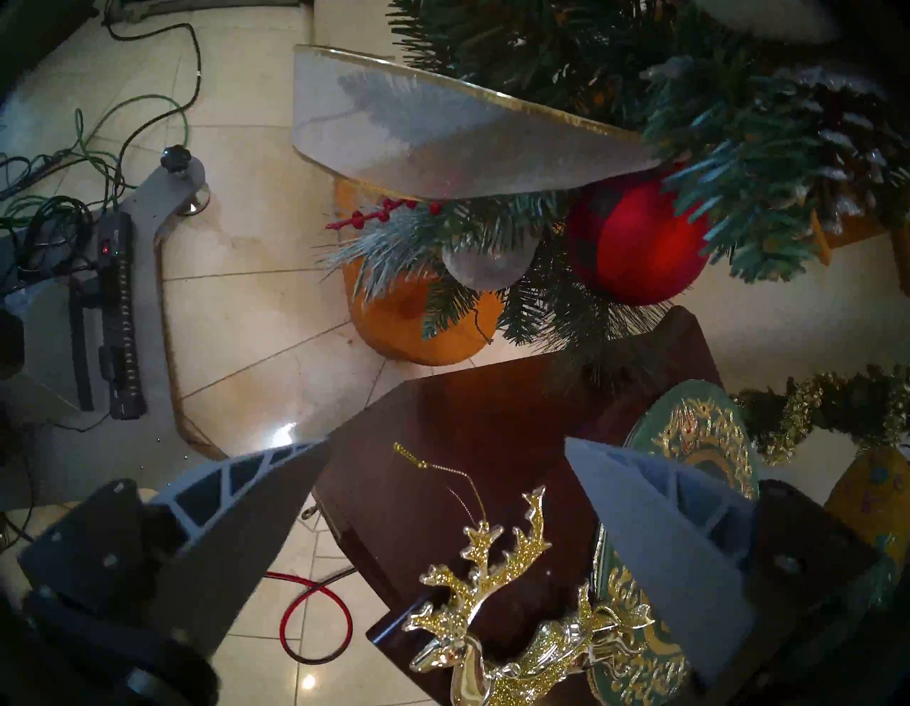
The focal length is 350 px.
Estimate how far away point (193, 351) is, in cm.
66.9
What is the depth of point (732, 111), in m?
0.078
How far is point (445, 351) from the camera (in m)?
0.733
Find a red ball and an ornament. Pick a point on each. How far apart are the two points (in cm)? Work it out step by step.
Red ball: at (633, 251), depth: about 16.2 cm
Ornament: at (491, 270), depth: about 27.6 cm
Offset across the image: about 5.8 cm
Depth offset = 27.6 - 16.2 = 11.4 cm
Straight-line distance = sqrt(offset across the image^2 + depth offset^2) = sqrt(5.8^2 + 11.4^2) = 12.8 cm
